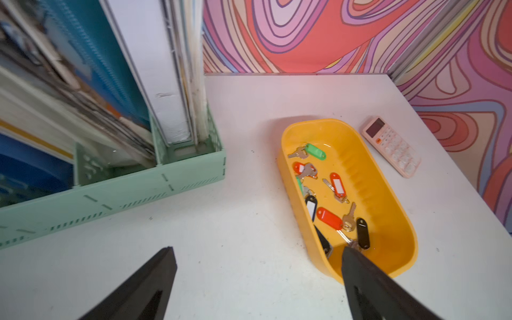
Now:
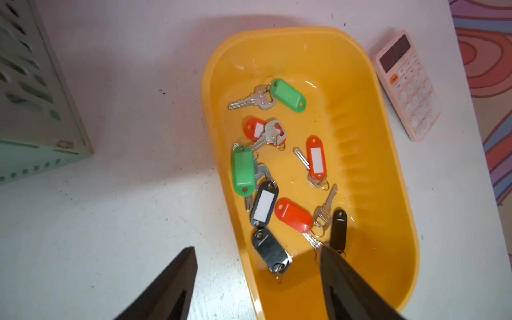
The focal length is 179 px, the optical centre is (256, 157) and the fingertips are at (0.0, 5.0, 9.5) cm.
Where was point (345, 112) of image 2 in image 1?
[349, 158]
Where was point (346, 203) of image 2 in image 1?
[364, 215]
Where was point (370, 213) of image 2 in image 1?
[380, 217]
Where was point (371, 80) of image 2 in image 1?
[359, 141]
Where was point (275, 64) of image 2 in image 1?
[306, 137]
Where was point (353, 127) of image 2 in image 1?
[355, 166]
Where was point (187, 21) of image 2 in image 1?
[262, 121]
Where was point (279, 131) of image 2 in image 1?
[312, 169]
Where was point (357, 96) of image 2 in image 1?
[353, 148]
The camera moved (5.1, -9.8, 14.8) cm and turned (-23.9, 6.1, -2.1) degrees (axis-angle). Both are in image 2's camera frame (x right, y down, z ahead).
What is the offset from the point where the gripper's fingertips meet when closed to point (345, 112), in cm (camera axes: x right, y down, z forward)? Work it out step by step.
Match in image 1: (349, 158)
Lens distortion: small, but non-square pixels can throw off triangulation
Depth ≈ 21.2 cm
Right of the camera ≈ 10.5 cm
Down from the camera ≈ -5.0 cm
Offset = (right, down, depth) - fingertips = (10.5, -5.0, 21.2) - (0.0, 5.0, 9.5) = (10.5, -10.0, 11.7) cm
Between the fingers? no
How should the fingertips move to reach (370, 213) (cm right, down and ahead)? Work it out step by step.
Match in image 1: (380, 217)
Lens distortion: small
With the camera's turn undone = (380, 217) rotated by (23.9, -6.1, 2.1) degrees = (348, 143)
Disparity in y = 143 - 213 = -70 px
Pixels from centre = 143 - 157 = -14 px
Depth = (focal length × move down - pixels from centre × move ahead) / disparity = (179 × (-9.8) - (-14) × 14.8) / (-70) = (-1754.2 - (-207.2)) / (-70) = -1547 / (-70) = 22.1 cm
Right of the camera ≈ 14.1 cm
Down from the camera ≈ 6.5 cm
Offset = (right, down, depth) - fingertips = (14.1, 6.5, 22.1) - (0.0, 5.0, 9.5) = (14.1, 1.5, 12.6) cm
Between the fingers? no
